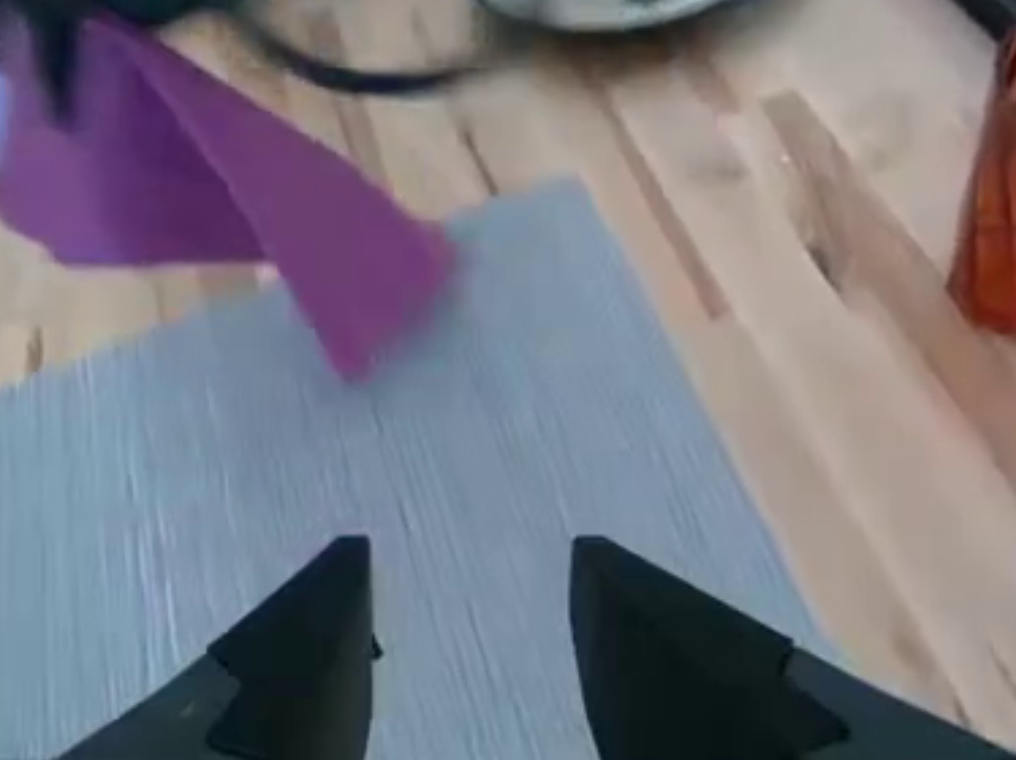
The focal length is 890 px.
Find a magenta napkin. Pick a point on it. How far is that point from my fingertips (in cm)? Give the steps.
Where the fingertips would meet: at (479, 579), depth ≈ 10.9 cm
Magenta napkin: at (175, 180), depth ≈ 38.2 cm
Forward = object depth − fingertip depth = 38.2 − 10.9 = 27.3 cm
Right of the fingertips ≈ -10.5 cm
Down from the fingertips ≈ -12.6 cm
Total distance = √(forward² + right² + down²) = √(27.3² + (-10.5)² + (-12.6)²) = 31.8 cm
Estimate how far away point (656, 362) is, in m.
0.408
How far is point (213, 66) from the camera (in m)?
0.611
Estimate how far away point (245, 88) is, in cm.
58.9
